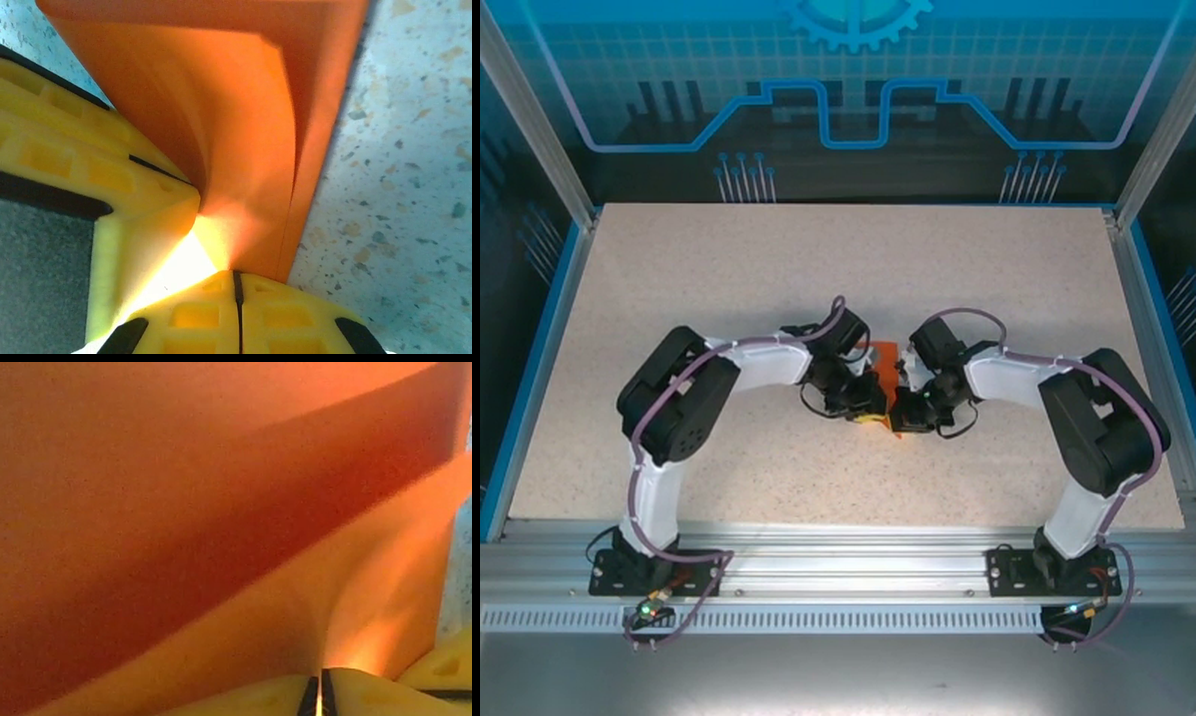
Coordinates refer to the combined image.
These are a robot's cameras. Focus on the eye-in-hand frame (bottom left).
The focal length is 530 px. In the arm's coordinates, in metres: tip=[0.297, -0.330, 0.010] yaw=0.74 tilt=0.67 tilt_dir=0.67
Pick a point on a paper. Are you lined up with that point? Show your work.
Paper: pixel (171, 376)
Where the gripper would land, going straight down: (313, 690)
Error right in the picture ≈ -0.018 m
Error up in the picture ≈ 0.060 m
Picture right, in the arm's axes = (cos(yaw), sin(yaw)) = (cos(0.74), sin(0.74)) = (0.738, 0.674)
Picture up, in the arm's axes = (-sin(yaw), cos(yaw)) = (-0.674, 0.738)
Move = error right · picture right + error up · picture up = -0.018 · (0.738, 0.674) + 0.060 · (-0.674, 0.738) = (-0.054, 0.032) m
Target = tip + move = (0.297, -0.330) + (-0.054, 0.032) = (0.243, -0.298) m
Distance to move = √((-0.054)² + 0.032²) = 0.063 m
Lined up (within 0.02 m)? 0.063 ≥ 0.02, so no
